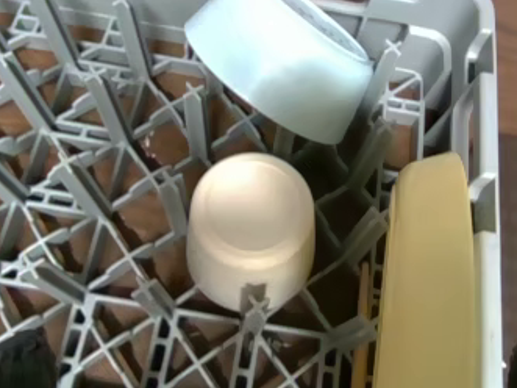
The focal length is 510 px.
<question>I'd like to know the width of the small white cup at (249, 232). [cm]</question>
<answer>5.8 cm</answer>
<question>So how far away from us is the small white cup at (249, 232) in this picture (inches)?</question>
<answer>9.0 in</answer>
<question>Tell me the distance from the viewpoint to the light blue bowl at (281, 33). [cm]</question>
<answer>25.4 cm</answer>
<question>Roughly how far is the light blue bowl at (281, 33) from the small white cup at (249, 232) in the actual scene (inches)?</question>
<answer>4.0 in</answer>
